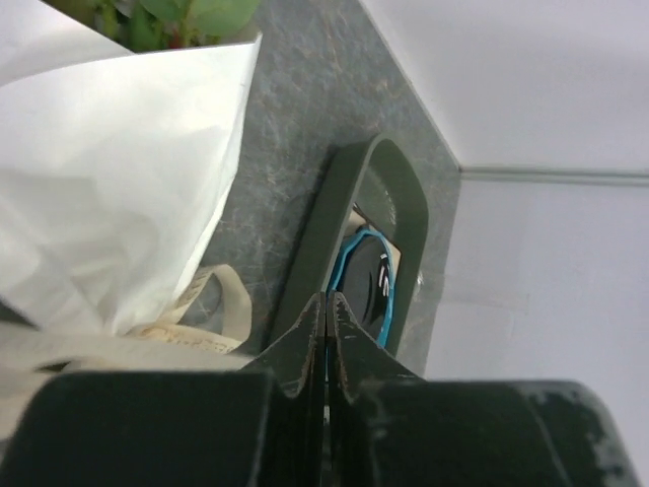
The camera sees the spot at pixel 327,100 at a depth of 469 millimeters.
The camera sees the spot at pixel 436,144 at a depth of 813 millimeters.
The camera sees the spot at pixel 513,165 at a depth of 942 millimeters.
The camera sees the spot at pixel 124,238 at a depth of 212 millimeters.
